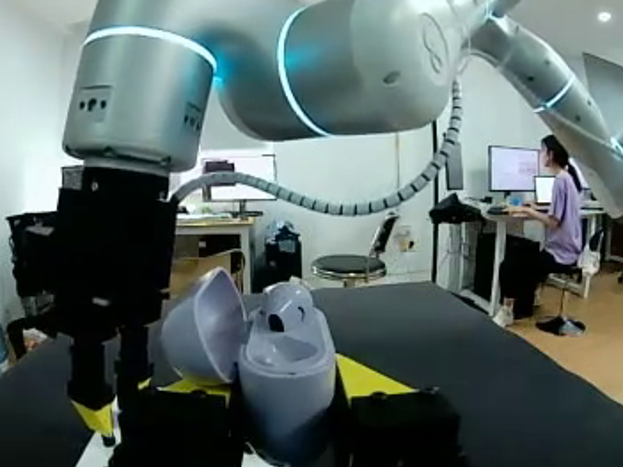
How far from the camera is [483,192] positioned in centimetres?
301.2

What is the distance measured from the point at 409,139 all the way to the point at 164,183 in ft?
9.89

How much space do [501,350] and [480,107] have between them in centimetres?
310.0

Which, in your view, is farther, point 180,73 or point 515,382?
point 515,382

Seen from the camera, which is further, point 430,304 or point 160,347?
point 430,304

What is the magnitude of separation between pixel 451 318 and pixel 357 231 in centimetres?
247.7

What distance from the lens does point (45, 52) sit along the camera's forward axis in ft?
7.32

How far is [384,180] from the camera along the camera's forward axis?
300.7 centimetres

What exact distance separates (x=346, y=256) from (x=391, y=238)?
4.005ft

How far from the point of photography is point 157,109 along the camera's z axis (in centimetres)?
19.5

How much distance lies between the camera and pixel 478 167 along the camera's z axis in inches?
117.81

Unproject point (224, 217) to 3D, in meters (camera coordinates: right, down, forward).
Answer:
(-0.576, -0.105, 2.437)

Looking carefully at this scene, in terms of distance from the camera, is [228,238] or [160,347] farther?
[228,238]

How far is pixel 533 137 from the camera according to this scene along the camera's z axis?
3049 mm

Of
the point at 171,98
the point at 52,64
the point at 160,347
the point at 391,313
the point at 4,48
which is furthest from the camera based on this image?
the point at 52,64

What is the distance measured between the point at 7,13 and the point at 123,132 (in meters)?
2.94

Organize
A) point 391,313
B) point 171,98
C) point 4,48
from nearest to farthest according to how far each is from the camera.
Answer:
point 171,98 → point 391,313 → point 4,48

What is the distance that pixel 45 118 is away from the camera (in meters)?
2.37

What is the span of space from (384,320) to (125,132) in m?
0.47

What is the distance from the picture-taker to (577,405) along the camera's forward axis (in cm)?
27.1

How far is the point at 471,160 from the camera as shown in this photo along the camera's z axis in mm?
2985

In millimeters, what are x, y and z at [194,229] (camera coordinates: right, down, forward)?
(-706, -18, 2185)

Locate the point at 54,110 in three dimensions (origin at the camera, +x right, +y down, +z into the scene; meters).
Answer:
(-2.160, -1.020, 2.484)
